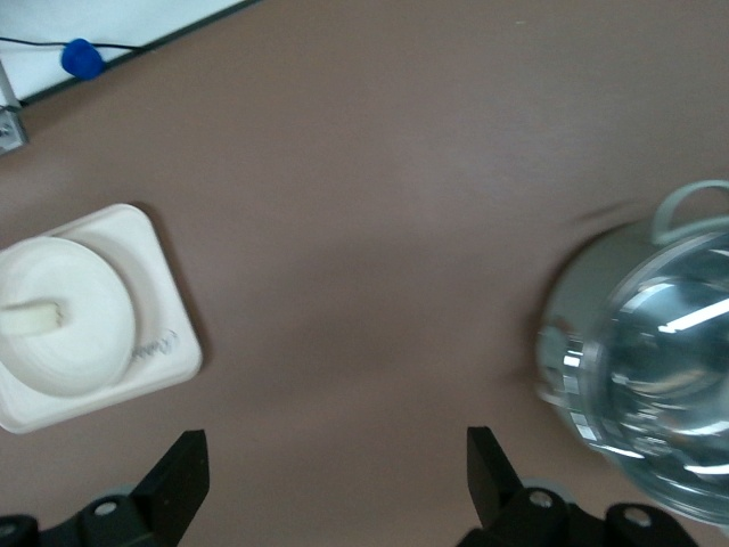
the tray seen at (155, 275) relative to gripper (millimeters): left 237, up 18 and forward 364
